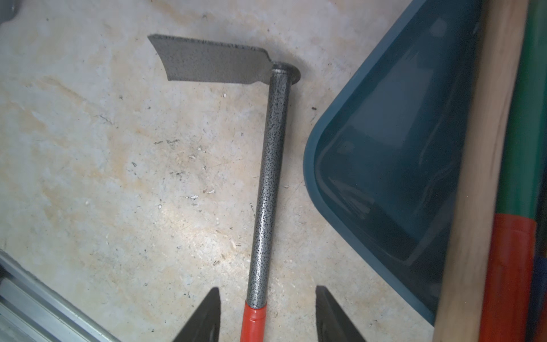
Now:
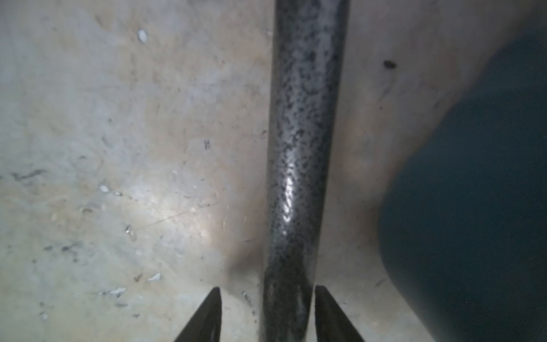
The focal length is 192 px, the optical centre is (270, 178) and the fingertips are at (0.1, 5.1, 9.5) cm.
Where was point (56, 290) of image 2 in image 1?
[168, 193]
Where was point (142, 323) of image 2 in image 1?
[202, 215]
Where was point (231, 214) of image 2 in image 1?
[248, 164]
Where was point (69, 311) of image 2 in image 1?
[171, 205]
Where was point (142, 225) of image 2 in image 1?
[211, 166]
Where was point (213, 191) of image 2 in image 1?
[242, 153]
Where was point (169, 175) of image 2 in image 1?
[225, 145]
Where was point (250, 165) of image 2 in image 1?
[258, 143]
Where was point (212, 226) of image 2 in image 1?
[240, 169]
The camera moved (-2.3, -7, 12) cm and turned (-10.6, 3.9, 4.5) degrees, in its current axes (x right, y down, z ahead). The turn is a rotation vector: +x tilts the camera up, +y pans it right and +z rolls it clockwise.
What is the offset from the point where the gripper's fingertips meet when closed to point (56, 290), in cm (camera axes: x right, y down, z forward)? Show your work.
Same point in image 1: (168, 193)
Lens distortion: small
With the camera's turn undone = (168, 193) rotated by (10.6, -3.9, -4.5) degrees = (151, 166)
Shift in y = 166 - 290 = -124 px
Pixels from centre = 166 - 178 = -12 px
Depth = (focal length * move down - pixels from centre * move ahead) / shift = (192 * (-7) - (-12) * 12) / (-124) = (-1344 - (-144)) / (-124) = -1200 / (-124) = 9.7 cm
Right of the camera ≈ -10.9 cm
Down from the camera ≈ 5.3 cm
From the fingertips = (right, down, depth) - fingertips = (-10.9, 5.3, 9.7) - (0.1, 5.1, 9.5) = (-11.0, 0.2, 0.2) cm
Between the fingers? no
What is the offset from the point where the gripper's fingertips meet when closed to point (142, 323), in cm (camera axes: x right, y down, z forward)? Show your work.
Same point in image 1: (202, 215)
Lens distortion: small
With the camera's turn undone = (202, 215) rotated by (10.6, -3.9, -4.5) degrees = (190, 185)
Shift in y = 185 - 323 = -138 px
Pixels from centre = 185 - 178 = 7 px
Depth = (focal length * move down - pixels from centre * move ahead) / shift = (192 * (-7) - 7 * 12) / (-138) = (-1344 - 84) / (-138) = -1428 / (-138) = 10.3 cm
Right of the camera ≈ -6.9 cm
Down from the camera ≈ 7.2 cm
From the fingertips = (right, down, depth) - fingertips = (-6.9, 7.2, 10.3) - (0.1, 5.1, 9.5) = (-7.0, 2.1, 0.8) cm
Between the fingers? no
